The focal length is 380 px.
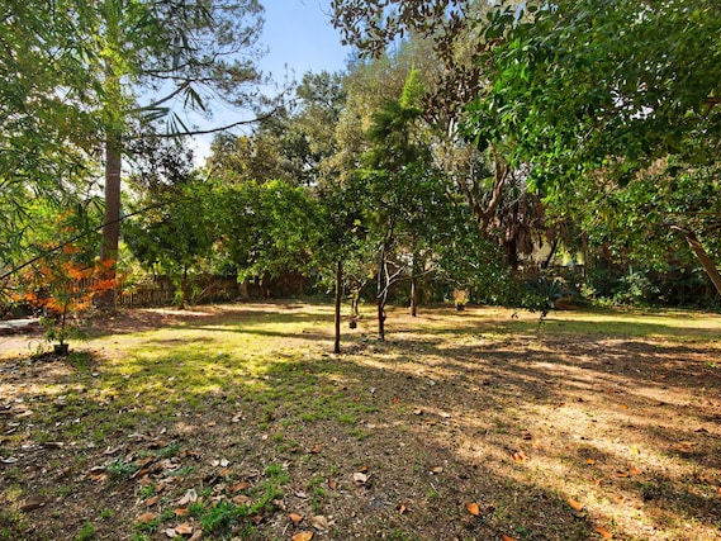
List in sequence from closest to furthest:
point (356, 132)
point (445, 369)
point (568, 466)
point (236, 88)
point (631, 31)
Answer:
point (631, 31) → point (568, 466) → point (445, 369) → point (236, 88) → point (356, 132)

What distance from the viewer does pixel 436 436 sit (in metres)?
2.83

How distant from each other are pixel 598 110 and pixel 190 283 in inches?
442

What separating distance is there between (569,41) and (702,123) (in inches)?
38.9

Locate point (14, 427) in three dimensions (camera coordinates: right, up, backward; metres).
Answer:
(-2.69, -1.22, -2.98)

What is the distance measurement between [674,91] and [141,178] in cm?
454

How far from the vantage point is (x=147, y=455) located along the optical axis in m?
2.54

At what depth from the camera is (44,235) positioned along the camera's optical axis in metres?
3.18

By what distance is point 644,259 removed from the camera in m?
5.24

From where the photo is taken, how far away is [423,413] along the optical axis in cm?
329

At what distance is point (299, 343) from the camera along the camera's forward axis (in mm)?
6137

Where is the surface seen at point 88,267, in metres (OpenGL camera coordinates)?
(-3.65, 0.03, -5.13)

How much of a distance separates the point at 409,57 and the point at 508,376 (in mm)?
9998

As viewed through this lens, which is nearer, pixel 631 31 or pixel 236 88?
pixel 631 31

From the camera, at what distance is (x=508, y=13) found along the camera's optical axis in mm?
1931

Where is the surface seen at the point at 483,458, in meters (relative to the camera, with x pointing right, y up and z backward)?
(0.82, -1.25, -2.52)

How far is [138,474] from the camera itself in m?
2.31

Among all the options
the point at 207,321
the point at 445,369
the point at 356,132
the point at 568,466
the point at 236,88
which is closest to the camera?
the point at 568,466

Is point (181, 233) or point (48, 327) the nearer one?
point (181, 233)

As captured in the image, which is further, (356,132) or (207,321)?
(356,132)

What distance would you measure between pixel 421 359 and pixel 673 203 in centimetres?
337

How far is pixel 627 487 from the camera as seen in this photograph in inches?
86.3

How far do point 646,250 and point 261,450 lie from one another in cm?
520
